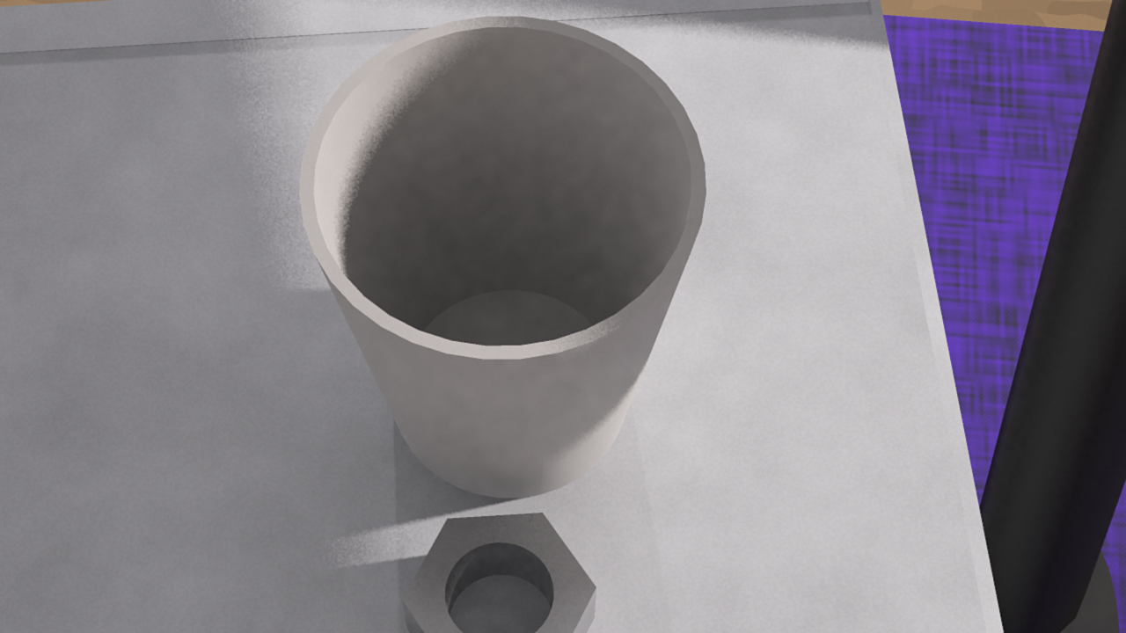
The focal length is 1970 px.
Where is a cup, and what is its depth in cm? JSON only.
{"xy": [504, 239], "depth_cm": 49.0}
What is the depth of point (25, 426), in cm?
49.2
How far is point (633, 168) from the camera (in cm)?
44.6
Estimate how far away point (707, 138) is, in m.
0.535
